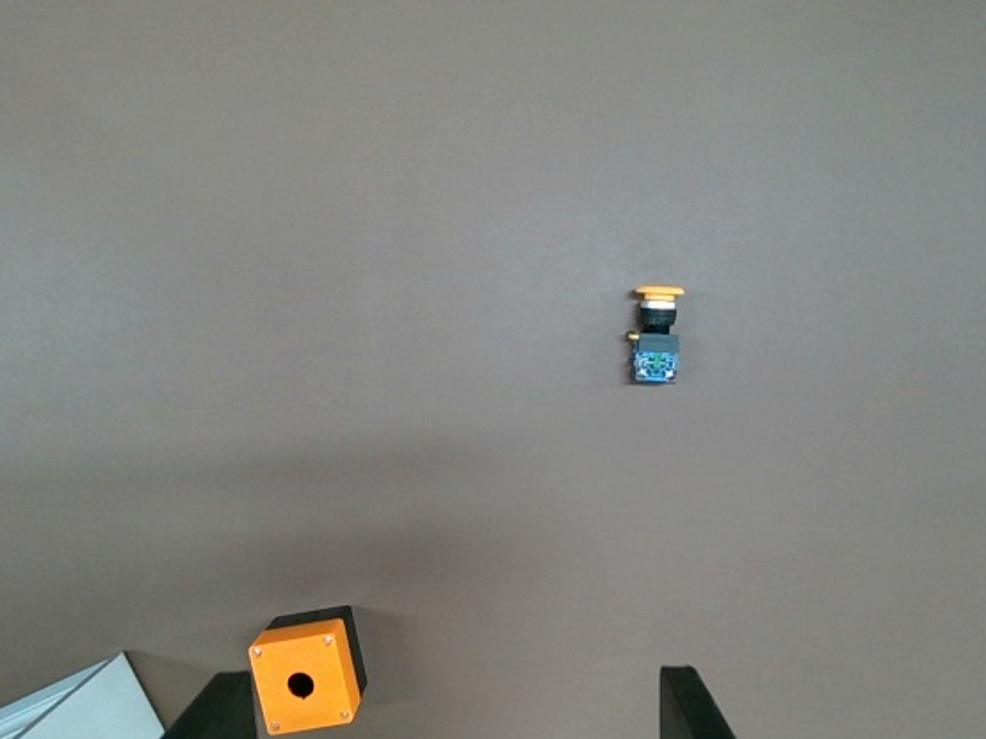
Determine the left-right offset of the orange box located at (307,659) from the fingertips. (in mm) -> Left 142 mm
Is the orange box beyond where the jaws end up after a 190 mm advance along their pointing direction? Write 1 for yes and 0 for no. -> 1
